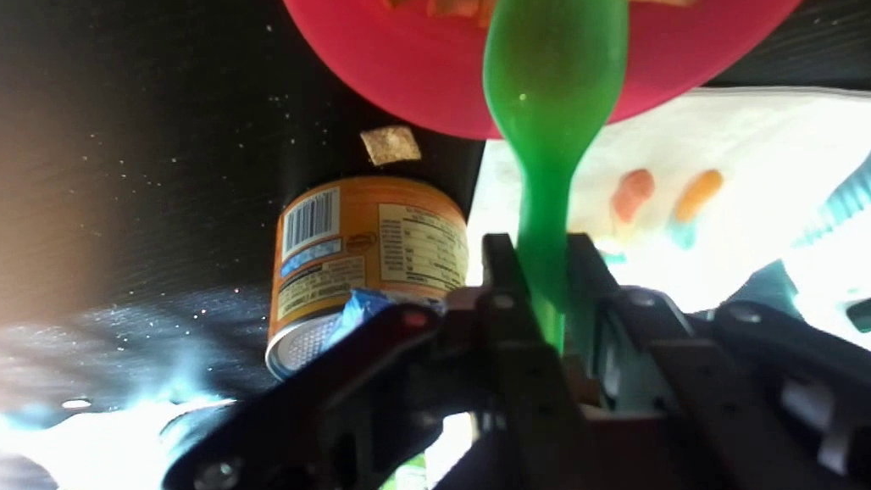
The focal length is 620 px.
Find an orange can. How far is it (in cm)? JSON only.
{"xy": [374, 238], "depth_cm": 23.3}
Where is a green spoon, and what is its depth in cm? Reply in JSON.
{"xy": [556, 51], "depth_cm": 13.6}
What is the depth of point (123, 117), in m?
0.221
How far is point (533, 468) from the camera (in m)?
0.075
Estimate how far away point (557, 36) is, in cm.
13.5
